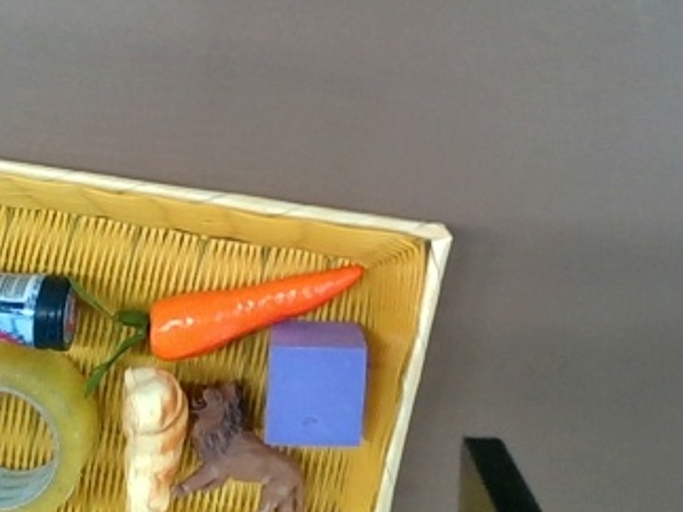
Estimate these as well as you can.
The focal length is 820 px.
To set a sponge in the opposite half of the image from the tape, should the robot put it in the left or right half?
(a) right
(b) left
a
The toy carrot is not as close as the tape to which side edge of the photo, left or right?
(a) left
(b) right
a
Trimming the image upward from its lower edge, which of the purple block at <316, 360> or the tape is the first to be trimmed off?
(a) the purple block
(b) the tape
b
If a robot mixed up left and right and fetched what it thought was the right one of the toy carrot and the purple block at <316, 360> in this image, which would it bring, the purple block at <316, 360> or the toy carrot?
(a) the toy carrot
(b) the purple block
a
